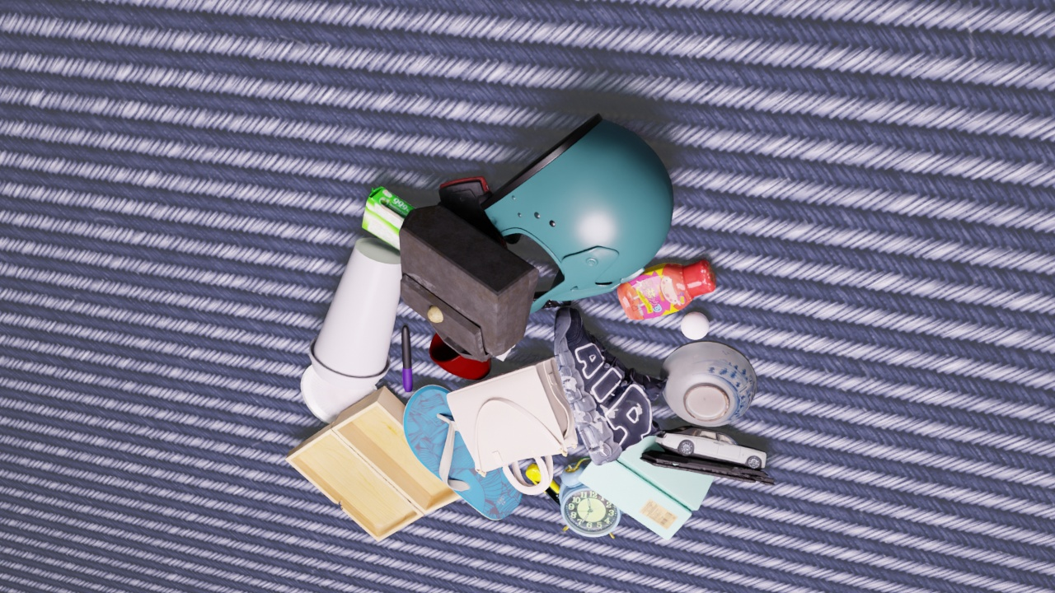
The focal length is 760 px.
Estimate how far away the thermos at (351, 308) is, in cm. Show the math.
Edge pixels: (394, 248), (341, 374)
True size across the line of sight ≈ 21.4 cm
Size in pixels = √((394 − 341)² + (374 − 248)²) = 137 px
Distance from the camera = focal length × true size ÷ size in pixels = 760 × 21.4 ÷ 137 = 118.7 cm
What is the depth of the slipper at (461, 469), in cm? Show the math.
Edge pixels: (412, 394), (500, 520)
True size across the line of sight ≈ 26.3 cm
Size in pixels = √((500 − 412)² + (520 − 394)²) = 154 px
Distance from the camera = focal length × true size ÷ size in pixels = 760 × 26.3 ÷ 154 = 129.8 cm
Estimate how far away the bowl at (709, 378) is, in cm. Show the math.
Edge pixels: (663, 390), (756, 389)
True size across the line of sight ≈ 14.0 cm
Size in pixels = √((756 − 663)² + (390 − 389)²) = 93 px
Distance from the camera = focal length × true size ÷ size in pixels = 760 × 14.0 ÷ 93 = 114.4 cm
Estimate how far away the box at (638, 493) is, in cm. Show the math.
Edge pixels: (591, 462), (683, 524)
True size across the line of sight ≈ 18.1 cm
Size in pixels = √((683 − 591)² + (524 − 462)²) = 111 px
Distance from the camera = focal length × true size ÷ size in pixels = 760 × 18.1 ÷ 111 = 123.9 cm
